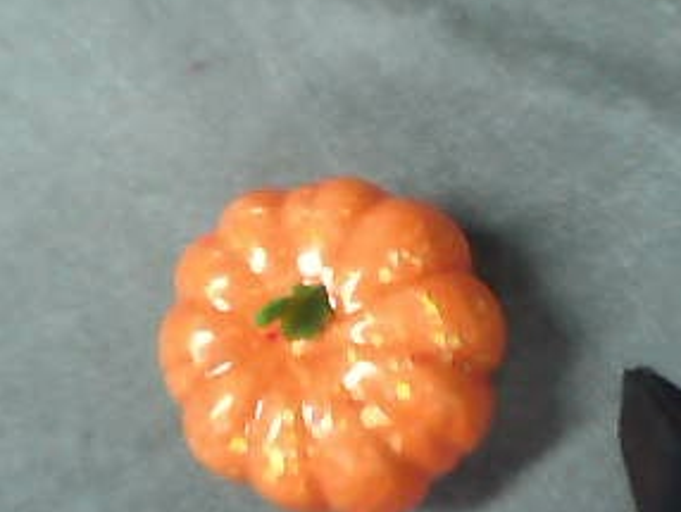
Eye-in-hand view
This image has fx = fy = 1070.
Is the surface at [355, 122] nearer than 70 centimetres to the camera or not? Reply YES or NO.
YES
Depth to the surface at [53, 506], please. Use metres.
0.285 metres
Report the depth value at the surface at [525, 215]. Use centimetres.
27.6 centimetres
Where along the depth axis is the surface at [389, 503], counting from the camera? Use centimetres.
22.9 centimetres
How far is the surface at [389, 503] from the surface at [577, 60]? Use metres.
0.127 metres
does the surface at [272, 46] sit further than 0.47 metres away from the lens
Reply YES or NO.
NO
